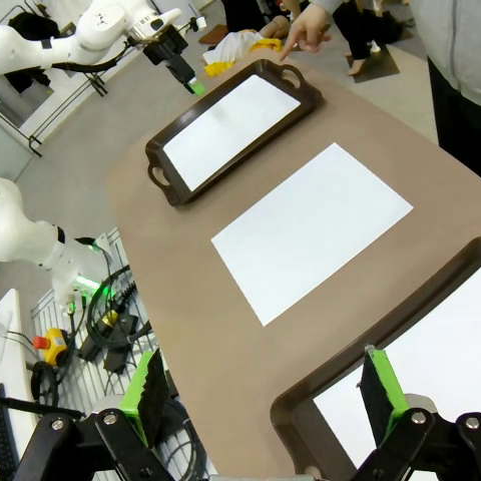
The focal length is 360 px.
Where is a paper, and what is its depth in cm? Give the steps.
Pixel: (304, 230)
Edges: (238, 283), (374, 175)
Size in the image = √((374 − 238)² + (283 − 175)²) = 174 px
Physical size ≈ 29.2 cm
Depth = focal length × physical size ÷ size in the image = 360 × 29.2 ÷ 174 = 60.4 cm
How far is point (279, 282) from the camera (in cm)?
56.9
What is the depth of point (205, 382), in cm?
54.2
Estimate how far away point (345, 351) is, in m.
0.466
